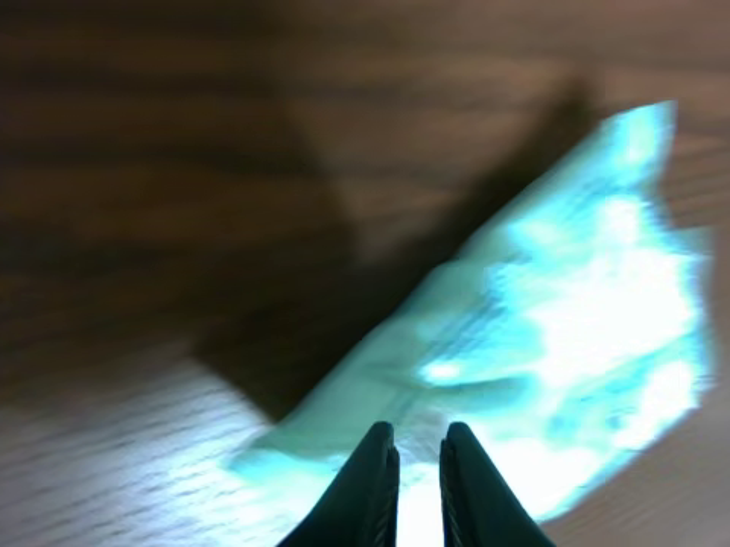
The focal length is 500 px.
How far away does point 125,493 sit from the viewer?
4.50 inches

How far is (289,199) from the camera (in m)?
0.115

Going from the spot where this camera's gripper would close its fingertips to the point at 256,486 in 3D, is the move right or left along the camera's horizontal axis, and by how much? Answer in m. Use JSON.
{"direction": "left", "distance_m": 0.035}

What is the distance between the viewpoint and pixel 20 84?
0.312ft

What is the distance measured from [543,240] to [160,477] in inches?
4.18

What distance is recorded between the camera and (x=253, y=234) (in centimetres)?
11.3

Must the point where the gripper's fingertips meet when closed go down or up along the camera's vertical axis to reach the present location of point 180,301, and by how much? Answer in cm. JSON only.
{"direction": "up", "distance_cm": 2.8}

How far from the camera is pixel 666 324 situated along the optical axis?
0.501 ft

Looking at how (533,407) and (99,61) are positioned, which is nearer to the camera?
(99,61)

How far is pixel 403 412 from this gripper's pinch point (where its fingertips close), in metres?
0.019

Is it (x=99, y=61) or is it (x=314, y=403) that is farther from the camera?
(x=314, y=403)

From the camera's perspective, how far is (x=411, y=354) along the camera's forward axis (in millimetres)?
115

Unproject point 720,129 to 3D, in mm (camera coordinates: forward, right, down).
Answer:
(157, 122, -49)

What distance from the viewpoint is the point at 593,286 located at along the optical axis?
0.129 meters

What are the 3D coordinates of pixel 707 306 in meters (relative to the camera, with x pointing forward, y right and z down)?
(0.171, 0.128, 0.012)

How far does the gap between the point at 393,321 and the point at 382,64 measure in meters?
0.062

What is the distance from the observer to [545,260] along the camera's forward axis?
0.396ft

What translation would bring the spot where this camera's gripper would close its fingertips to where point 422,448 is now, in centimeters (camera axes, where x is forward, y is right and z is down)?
(2.1, 0.5, 0.8)

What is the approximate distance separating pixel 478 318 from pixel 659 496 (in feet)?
0.446

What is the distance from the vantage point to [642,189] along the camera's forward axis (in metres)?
0.145

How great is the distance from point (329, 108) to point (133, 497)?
0.322ft

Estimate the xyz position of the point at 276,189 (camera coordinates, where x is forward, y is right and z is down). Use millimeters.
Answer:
(113, -20, -19)

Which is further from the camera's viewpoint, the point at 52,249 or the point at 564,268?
the point at 564,268

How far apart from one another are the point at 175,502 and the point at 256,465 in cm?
1.9

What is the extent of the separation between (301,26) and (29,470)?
0.109 meters
